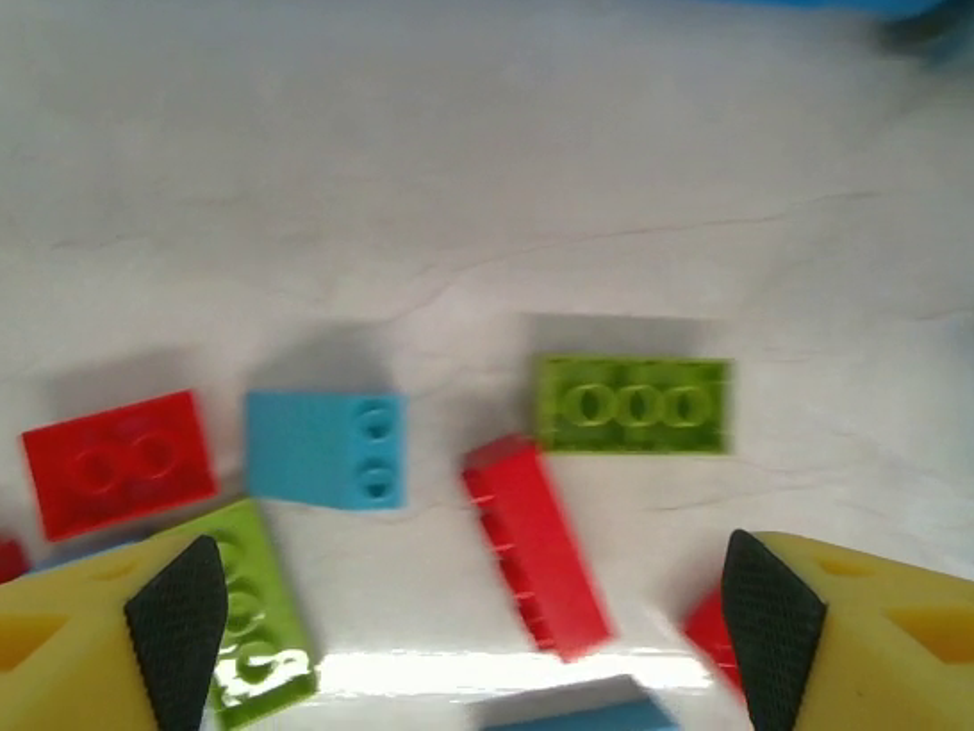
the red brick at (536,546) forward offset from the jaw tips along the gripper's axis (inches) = 3.4
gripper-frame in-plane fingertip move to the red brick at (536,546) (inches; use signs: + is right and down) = 0.8, 3.2
